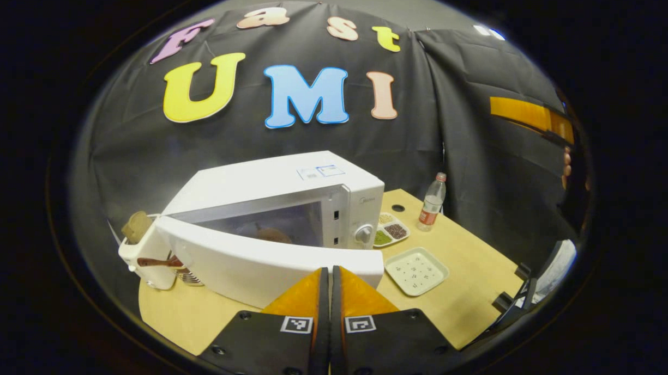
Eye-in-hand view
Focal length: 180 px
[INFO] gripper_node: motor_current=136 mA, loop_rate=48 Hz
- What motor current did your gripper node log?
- The gripper node logged a motor current of 136 mA.
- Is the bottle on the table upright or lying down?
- Upright
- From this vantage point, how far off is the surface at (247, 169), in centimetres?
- The surface at (247, 169) sits about 39.3 cm away.
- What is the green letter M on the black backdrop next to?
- The large M is blue, not green, and it sits between a yellow U and a pinkish I.
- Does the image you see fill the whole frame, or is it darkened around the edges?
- It is darkened around the edges, with the wide-angle view surrounded by black.
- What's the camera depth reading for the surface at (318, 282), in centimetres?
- 11.0 cm from the camera.
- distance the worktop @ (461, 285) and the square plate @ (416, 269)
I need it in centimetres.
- About 15.4 cm.
